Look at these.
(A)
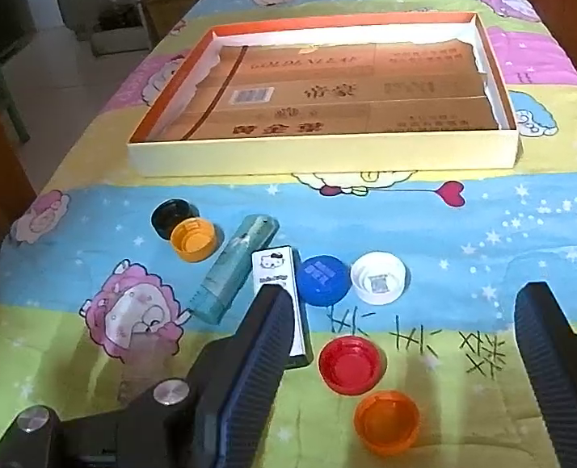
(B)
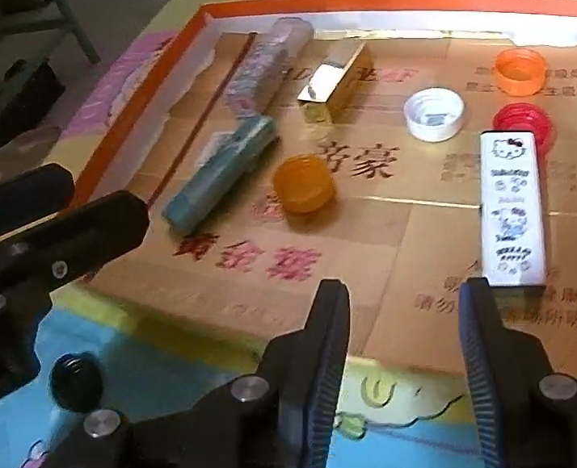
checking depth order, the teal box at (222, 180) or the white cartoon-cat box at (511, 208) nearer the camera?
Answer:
the white cartoon-cat box
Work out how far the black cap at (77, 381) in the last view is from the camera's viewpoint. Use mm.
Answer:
235 mm
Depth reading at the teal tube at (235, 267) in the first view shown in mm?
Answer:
302 mm
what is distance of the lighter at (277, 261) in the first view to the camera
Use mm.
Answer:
299 mm
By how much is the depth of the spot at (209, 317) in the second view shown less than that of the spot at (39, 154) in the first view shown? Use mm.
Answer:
1338 mm
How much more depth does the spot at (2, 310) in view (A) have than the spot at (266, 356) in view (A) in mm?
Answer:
218 mm
